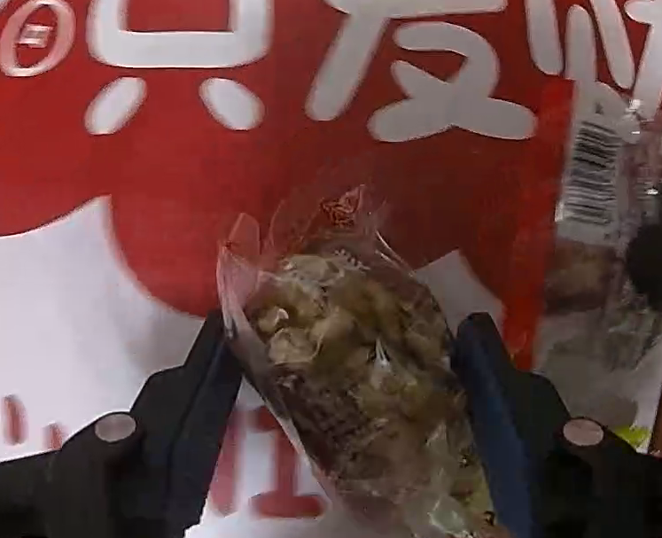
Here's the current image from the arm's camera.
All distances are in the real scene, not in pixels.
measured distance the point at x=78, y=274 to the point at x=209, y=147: 2.0 inches
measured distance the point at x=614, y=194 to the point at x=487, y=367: 3.3 inches
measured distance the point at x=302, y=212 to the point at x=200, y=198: 1.4 inches
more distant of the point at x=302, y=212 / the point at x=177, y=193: the point at x=177, y=193
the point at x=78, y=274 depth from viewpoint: 5.3 inches
